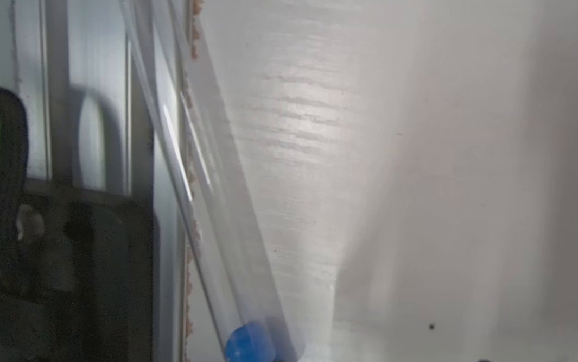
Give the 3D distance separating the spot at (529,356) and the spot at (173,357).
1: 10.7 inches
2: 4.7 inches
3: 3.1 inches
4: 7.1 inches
2
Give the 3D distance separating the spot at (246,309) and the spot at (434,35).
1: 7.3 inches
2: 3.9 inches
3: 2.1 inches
2
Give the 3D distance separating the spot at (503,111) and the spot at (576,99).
0.7 inches
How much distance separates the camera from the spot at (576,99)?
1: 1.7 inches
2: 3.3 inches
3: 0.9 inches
2
